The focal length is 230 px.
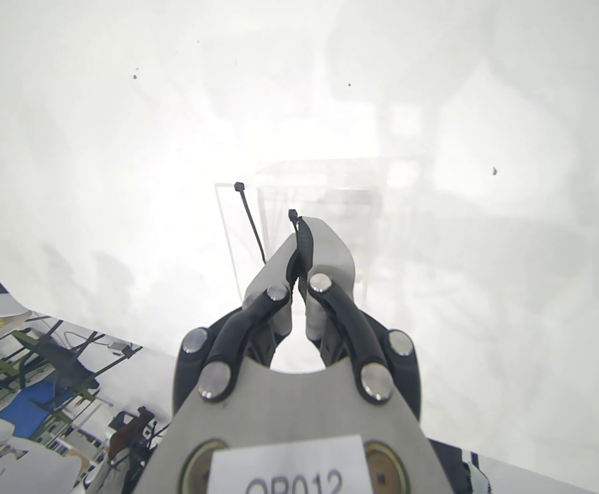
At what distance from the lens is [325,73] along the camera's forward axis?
0.119 m

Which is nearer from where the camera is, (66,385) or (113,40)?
(113,40)

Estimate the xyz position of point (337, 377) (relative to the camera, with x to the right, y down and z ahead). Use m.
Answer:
(0.010, 0.041, 0.061)

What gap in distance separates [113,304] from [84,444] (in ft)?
19.863

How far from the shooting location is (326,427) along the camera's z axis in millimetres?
58

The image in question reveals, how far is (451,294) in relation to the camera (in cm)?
15.4

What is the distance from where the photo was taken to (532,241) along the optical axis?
0.125m

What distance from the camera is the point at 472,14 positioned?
0.094 metres

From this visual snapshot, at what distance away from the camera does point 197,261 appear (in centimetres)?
22.3

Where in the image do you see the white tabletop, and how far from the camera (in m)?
(117, 140), 0.182 m

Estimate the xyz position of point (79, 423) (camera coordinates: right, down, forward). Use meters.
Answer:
(-4.138, 3.456, 3.736)

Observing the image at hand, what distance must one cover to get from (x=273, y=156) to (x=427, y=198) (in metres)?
0.105

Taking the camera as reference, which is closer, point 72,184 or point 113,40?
point 113,40

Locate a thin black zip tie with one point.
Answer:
(294,216)

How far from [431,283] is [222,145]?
185 millimetres

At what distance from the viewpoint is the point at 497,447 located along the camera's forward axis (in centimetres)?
20.5

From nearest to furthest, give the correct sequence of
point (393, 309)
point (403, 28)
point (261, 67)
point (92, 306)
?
point (403, 28) < point (261, 67) < point (393, 309) < point (92, 306)

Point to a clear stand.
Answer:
[224, 220]

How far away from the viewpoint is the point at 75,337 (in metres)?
2.664

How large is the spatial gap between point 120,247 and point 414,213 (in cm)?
31.8
